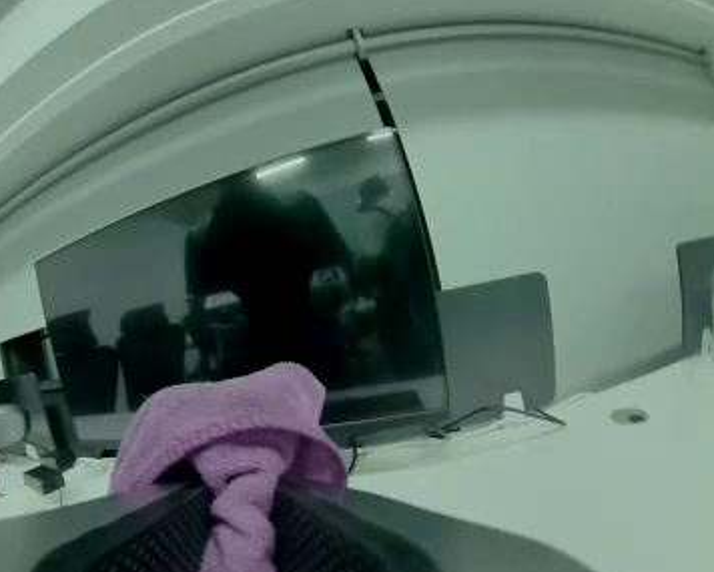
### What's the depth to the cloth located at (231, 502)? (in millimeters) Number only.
80

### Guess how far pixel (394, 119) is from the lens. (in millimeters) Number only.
830

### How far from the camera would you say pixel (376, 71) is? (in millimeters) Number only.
834

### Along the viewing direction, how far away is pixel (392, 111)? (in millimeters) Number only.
831

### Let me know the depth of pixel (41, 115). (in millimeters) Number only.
550

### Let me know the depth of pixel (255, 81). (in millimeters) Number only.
797

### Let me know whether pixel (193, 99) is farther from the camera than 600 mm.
Yes.

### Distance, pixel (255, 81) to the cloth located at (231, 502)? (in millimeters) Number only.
1020

